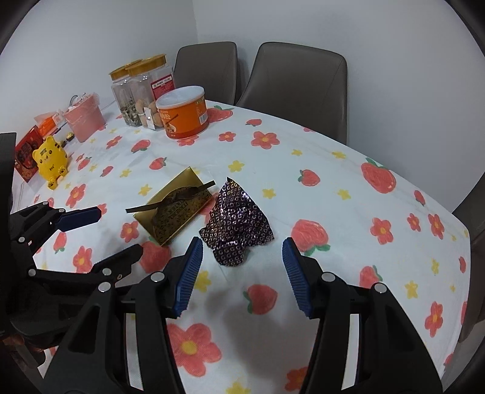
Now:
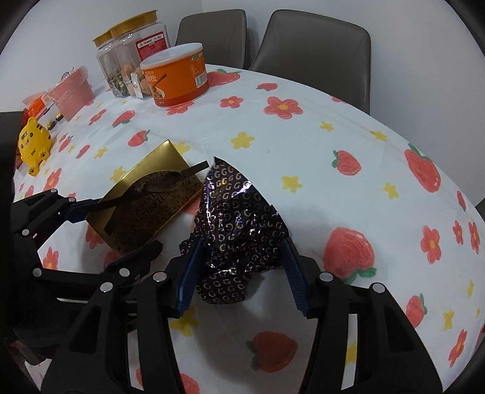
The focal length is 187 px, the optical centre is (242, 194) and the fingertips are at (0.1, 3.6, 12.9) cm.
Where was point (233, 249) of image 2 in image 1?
[235, 229]
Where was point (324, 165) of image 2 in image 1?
[292, 180]
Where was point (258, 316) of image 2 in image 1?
[250, 274]
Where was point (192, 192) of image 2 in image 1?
[205, 200]
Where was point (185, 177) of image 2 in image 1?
[201, 191]
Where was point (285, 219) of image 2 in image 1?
[265, 215]
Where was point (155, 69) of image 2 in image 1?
[169, 110]
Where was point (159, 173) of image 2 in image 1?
[185, 187]
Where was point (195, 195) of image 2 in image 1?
[207, 202]
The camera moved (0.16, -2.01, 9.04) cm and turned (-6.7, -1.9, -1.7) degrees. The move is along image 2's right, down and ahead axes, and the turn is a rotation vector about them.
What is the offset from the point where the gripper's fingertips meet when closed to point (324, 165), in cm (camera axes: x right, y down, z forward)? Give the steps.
Same point in image 1: (292, 180)
Lens distortion: too large to triangulate
Depth by eye ≈ 17.5 cm
Right of the camera ≈ 8.4 cm
Down from the camera ≈ -3.0 cm
Offset = (right, down, depth) - fingertips = (8.4, -3.0, 17.5) - (0.1, 3.6, 12.9) = (8.3, -6.6, 4.6) cm
Between the fingers? no
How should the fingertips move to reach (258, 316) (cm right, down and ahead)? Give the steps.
Same point in image 1: (250, 274)
Lens distortion: too large to triangulate
Depth by eye ≈ 11.1 cm
Right of the camera ≈ 1.1 cm
Down from the camera ≈ 8.6 cm
Offset = (right, down, depth) - fingertips = (1.1, 8.6, 11.1) - (0.1, 3.6, 12.9) = (1.0, 5.0, -1.8) cm
Between the fingers? no
